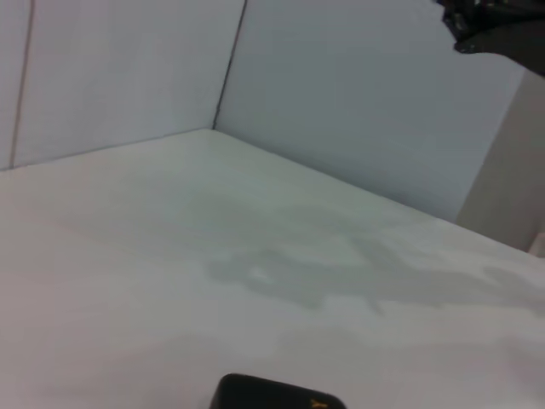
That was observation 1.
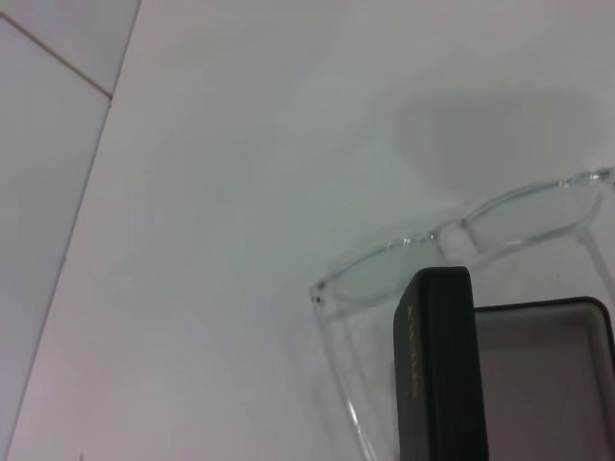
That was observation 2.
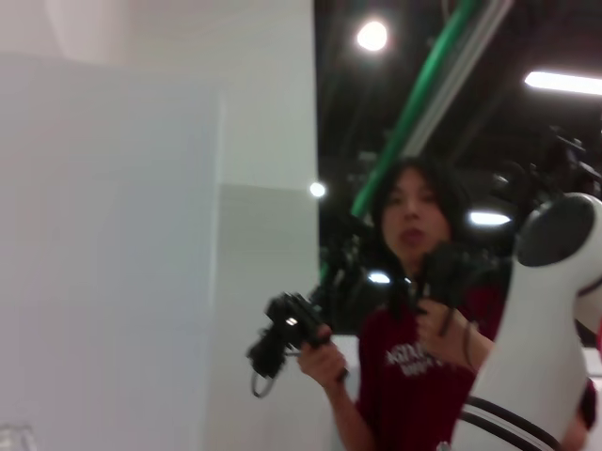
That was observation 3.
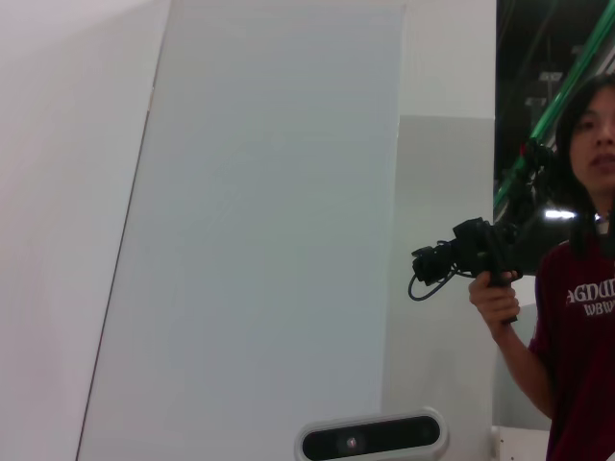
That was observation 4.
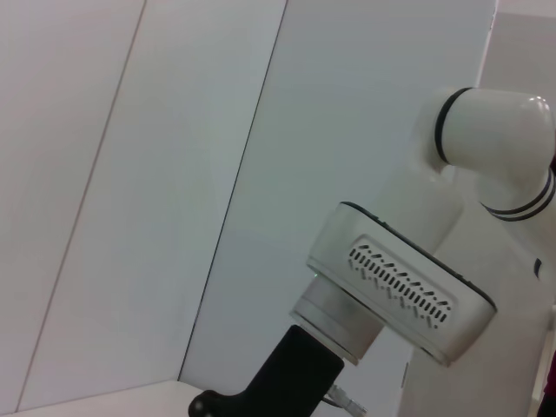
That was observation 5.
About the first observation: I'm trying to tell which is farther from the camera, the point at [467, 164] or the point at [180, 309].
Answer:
The point at [467, 164]
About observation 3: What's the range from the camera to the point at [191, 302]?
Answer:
Approximately 0.82 m
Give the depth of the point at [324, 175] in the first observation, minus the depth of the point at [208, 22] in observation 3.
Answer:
-1.42 m
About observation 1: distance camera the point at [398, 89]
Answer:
Approximately 0.72 m
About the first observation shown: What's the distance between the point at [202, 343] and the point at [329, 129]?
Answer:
Approximately 0.51 m
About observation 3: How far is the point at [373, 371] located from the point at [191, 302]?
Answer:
Approximately 0.52 m
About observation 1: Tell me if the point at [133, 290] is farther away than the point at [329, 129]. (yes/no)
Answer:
No
